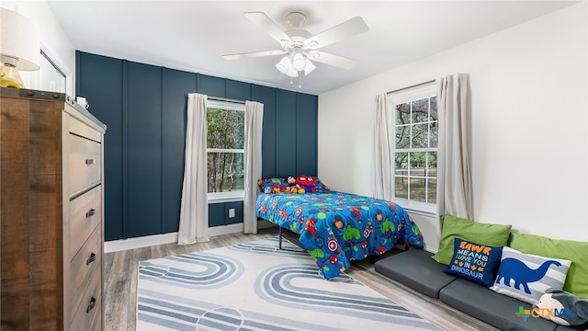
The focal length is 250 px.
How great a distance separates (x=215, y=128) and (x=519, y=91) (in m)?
3.82

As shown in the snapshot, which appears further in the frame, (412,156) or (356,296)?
(412,156)

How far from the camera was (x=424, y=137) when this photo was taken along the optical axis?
3.32m

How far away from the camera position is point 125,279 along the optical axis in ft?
8.22

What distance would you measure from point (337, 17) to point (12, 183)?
239 cm

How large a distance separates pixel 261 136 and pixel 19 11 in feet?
9.49

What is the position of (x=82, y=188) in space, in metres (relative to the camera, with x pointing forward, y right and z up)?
(0.96, -0.81, -0.09)

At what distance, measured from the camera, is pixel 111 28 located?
98.4 inches

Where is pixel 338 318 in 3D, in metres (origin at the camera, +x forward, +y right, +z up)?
(1.94, 0.35, -1.19)

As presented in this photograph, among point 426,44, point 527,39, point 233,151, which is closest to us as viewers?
point 527,39

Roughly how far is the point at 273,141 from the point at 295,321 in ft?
10.0

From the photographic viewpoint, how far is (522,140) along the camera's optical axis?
2402 mm

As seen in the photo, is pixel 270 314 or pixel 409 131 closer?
pixel 270 314

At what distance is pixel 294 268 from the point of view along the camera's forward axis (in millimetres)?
2775

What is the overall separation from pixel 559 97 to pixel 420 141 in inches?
53.6

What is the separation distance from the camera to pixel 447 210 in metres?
2.87

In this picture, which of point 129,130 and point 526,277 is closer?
point 526,277

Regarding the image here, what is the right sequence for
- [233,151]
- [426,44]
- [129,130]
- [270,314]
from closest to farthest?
[270,314], [426,44], [129,130], [233,151]

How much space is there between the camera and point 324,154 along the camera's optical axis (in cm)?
488

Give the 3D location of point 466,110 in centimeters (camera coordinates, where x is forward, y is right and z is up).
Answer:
(280, 193, 61)

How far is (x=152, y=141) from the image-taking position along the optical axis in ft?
11.4

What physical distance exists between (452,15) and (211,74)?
10.2ft

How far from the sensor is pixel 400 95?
3.55 meters
